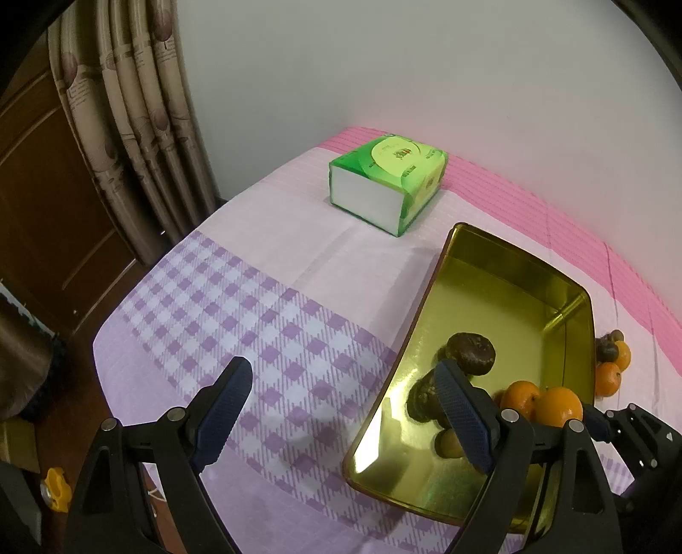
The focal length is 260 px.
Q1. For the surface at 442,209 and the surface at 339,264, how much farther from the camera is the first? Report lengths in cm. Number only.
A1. 5.8

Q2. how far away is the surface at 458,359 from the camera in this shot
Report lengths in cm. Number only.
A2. 17.7

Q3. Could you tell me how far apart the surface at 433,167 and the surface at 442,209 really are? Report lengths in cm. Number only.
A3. 6.1

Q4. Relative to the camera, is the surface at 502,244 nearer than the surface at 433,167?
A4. yes

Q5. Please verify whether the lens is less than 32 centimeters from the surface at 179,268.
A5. yes

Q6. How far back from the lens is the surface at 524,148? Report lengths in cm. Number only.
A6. 32.0

